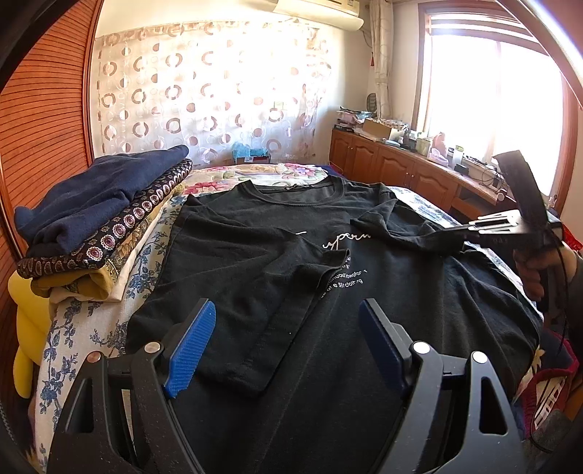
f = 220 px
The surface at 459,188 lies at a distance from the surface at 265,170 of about one hundred twenty-three centimetres.
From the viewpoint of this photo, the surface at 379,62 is one hundred fifty-three centimetres away.
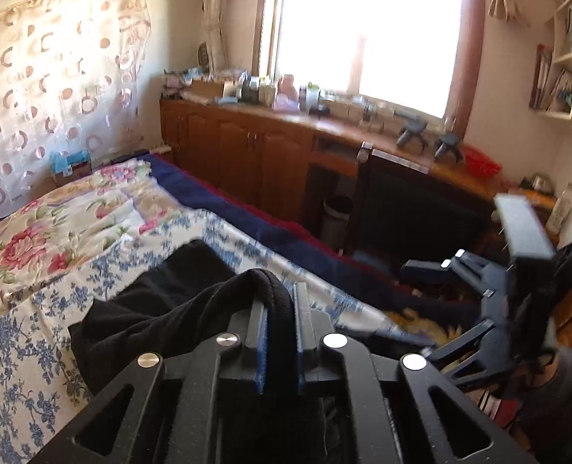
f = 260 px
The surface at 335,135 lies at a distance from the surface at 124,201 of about one hundred one centimetres.
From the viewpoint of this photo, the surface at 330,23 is one hundred twenty-seven centimetres away.
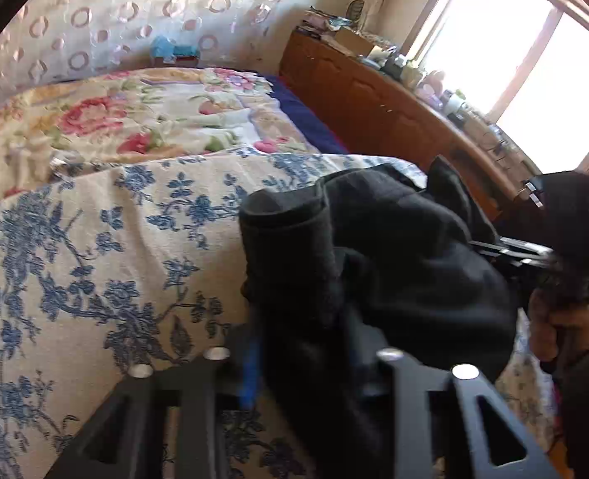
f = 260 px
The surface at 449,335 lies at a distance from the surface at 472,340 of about two centimetres.
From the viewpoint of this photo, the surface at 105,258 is eleven centimetres away.
